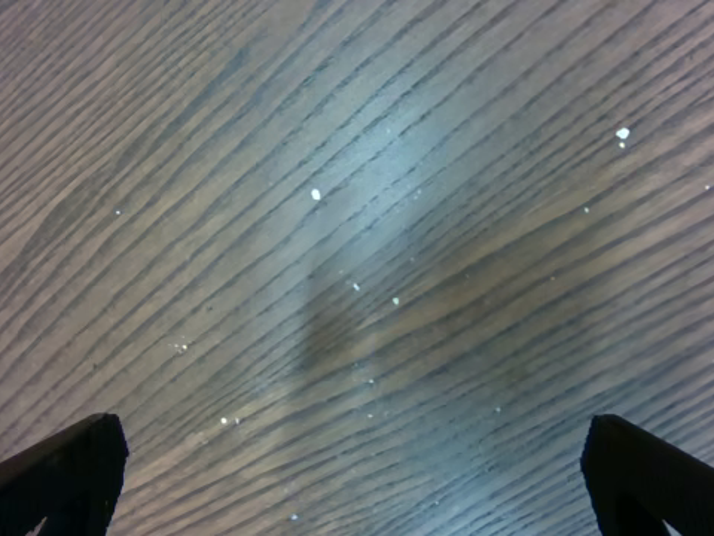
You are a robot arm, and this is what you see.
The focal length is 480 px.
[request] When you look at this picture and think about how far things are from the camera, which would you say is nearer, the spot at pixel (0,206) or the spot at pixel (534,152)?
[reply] The spot at pixel (534,152)
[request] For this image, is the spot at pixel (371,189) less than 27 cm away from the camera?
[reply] Yes
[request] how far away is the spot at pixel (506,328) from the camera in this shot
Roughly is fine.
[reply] Roughly 19 cm
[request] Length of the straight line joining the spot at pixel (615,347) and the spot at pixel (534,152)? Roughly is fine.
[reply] Roughly 8 cm
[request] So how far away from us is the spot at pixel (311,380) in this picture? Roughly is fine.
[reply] Roughly 20 cm
